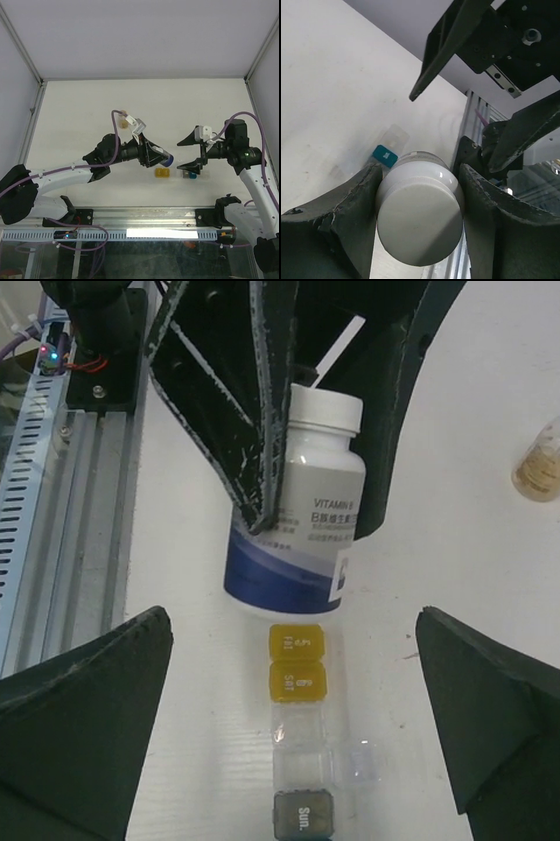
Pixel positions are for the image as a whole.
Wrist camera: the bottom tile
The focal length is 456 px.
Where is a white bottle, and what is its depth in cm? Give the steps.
Pixel: (300, 502)
Edges: (276, 617), (319, 390)
Size in pixels = sqrt((319 - 276)^2 + (617 - 390)^2) = 231 px
Real size ≈ 8.4 cm
Depth = focal length * real size / size in pixels = 456 * 8.4 / 231 = 16.6 cm
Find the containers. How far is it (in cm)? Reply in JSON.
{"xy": [295, 664], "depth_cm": 33.5}
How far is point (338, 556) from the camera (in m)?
0.17
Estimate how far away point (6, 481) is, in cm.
42.6
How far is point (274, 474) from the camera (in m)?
0.15
